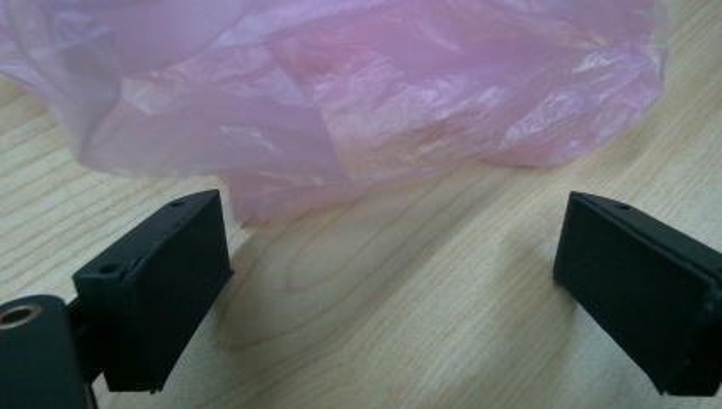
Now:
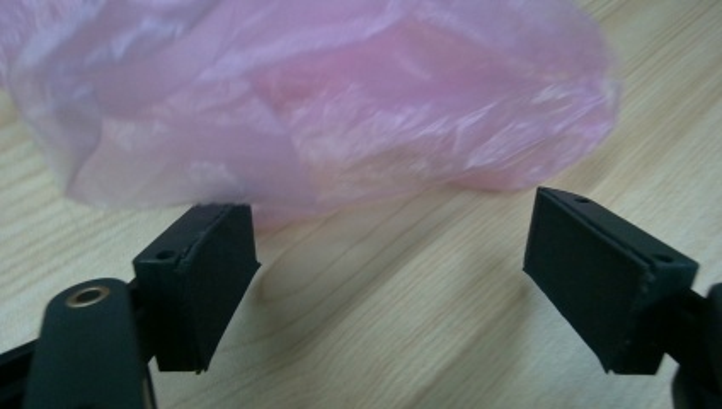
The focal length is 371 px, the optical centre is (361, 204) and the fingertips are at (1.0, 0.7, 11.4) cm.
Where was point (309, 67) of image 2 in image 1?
[329, 39]
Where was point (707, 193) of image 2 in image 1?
out of view
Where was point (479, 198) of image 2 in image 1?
[514, 175]
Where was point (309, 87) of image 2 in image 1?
[330, 61]
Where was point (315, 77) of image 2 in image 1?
[337, 50]
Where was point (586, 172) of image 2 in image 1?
[625, 145]
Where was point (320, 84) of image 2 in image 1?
[343, 58]
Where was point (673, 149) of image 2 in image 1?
[715, 118]
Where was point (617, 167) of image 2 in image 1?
[657, 139]
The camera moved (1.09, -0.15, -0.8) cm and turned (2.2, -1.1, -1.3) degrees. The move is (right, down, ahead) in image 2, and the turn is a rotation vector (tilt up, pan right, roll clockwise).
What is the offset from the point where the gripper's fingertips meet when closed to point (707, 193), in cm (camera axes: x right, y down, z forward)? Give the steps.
In image 1: out of view, so can't triangulate
Depth ≈ 11.9 cm
Right of the camera = (x - centre x) * depth / focal length = (707 - 361) * 11.9 / 371 = 11.1 cm
Down from the camera = (y - centre y) * depth / focal length = (193 - 204) * 11.9 / 371 = -0.4 cm
From the fingertips = (right, down, depth) - fingertips = (11.1, -0.4, 11.9) - (1.0, 0.7, 11.4) = (10.1, -1.1, 0.5) cm
If I closed now, would that point be between the fingertips? no
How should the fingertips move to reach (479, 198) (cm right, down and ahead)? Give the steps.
In image 1: (514, 175)
Lens distortion: small
Without the rotation = (514, 175) rotated by (-2.2, 1.1, 1.3) degrees = (523, 193)
Disparity in x = 523 - 479 = 44 px
Pixels from centre = 523 - 361 = 162 px
Depth = (focal length * move right - pixels from centre * move ahead) / disparity = (371 * 1.09 - 162 * (-0.8)) / 44 = (404.39 - (-129.6)) / 44 = 533.99 / 44 = 12.1 cm
Right of the camera = (x - centre x) * depth / focal length = (479 - 361) * 12.1 / 371 = 3.8 cm
Down from the camera = (y - centre y) * depth / focal length = (198 - 204) * 12.1 / 371 = -0.2 cm
From the fingertips = (right, down, depth) - fingertips = (3.8, -0.2, 12.1) - (1.0, 0.7, 11.4) = (2.8, -0.9, 0.7) cm
If I closed now, would that point be between the fingertips? maybe
